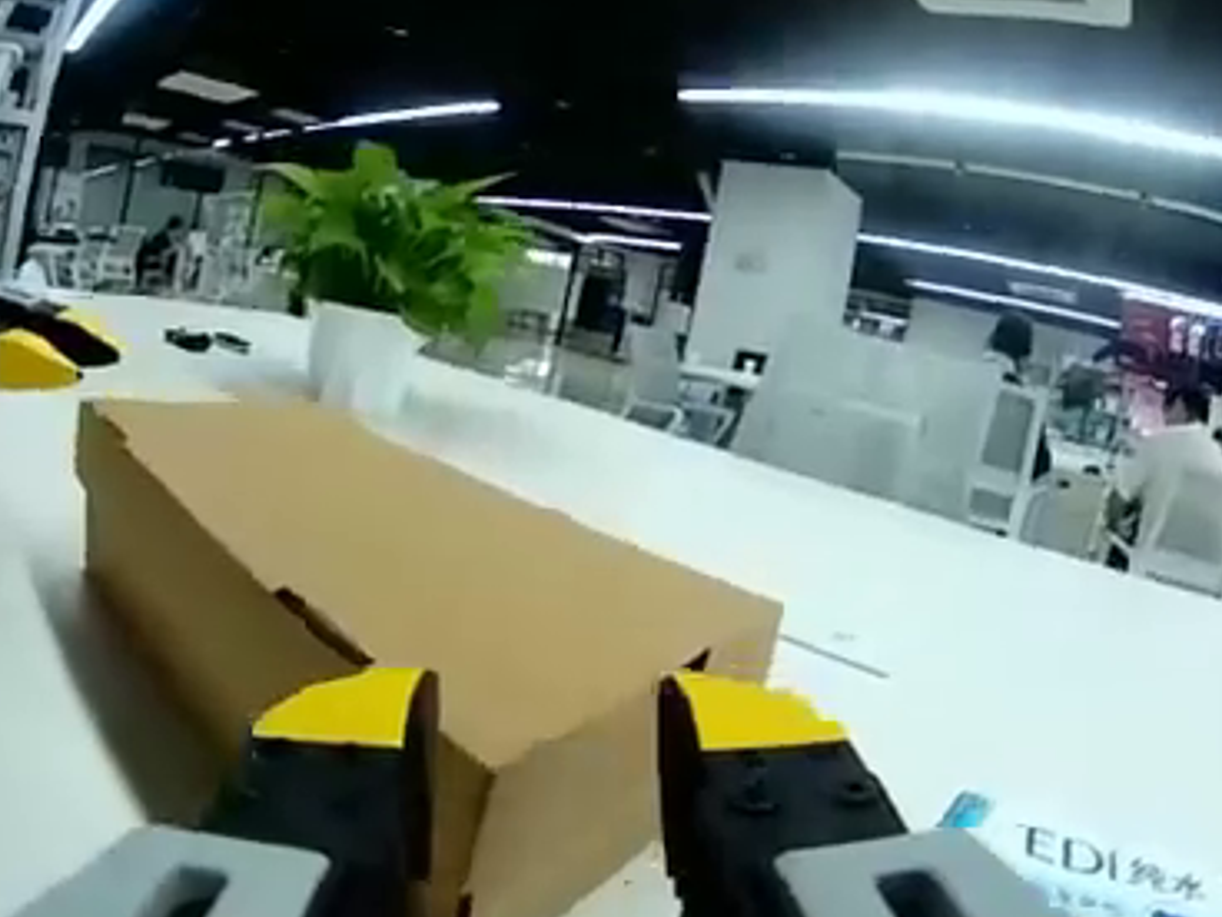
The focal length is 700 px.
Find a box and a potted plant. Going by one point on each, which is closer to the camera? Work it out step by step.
Box: at (277, 549), depth ~ 20.1 cm
Potted plant: at (393, 257), depth ~ 82.0 cm
Depths: 20.1 < 82.0
Closer: box
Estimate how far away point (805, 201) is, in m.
5.01
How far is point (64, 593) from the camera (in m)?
0.28
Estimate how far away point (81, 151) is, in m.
4.87
